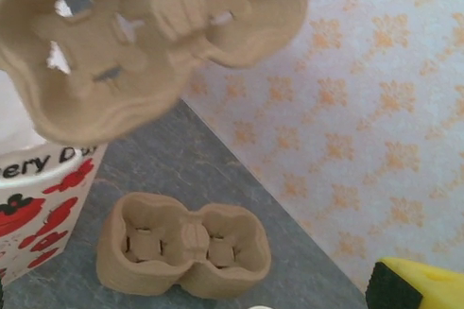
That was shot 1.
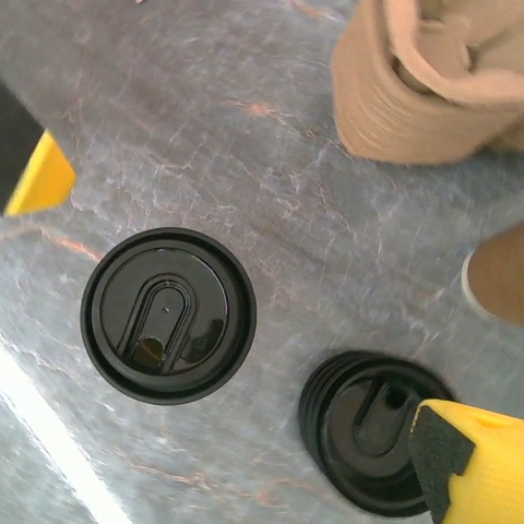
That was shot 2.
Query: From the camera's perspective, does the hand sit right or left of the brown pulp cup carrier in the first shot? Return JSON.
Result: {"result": "right"}
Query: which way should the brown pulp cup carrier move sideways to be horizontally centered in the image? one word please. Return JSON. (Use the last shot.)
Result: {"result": "left"}
